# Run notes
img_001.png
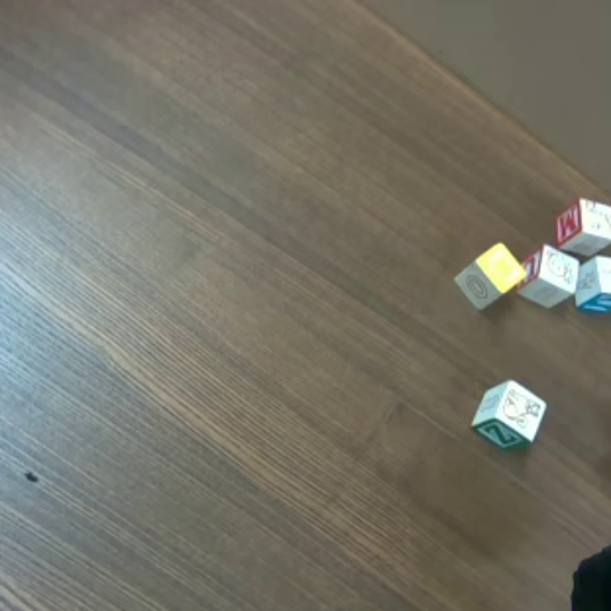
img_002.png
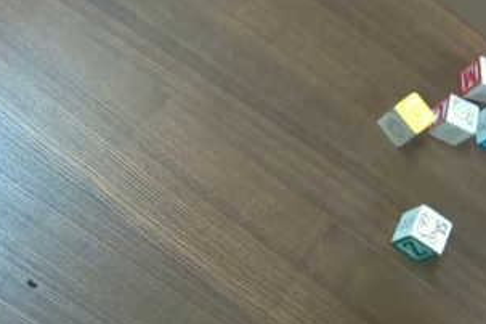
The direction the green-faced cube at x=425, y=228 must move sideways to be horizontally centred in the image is left.
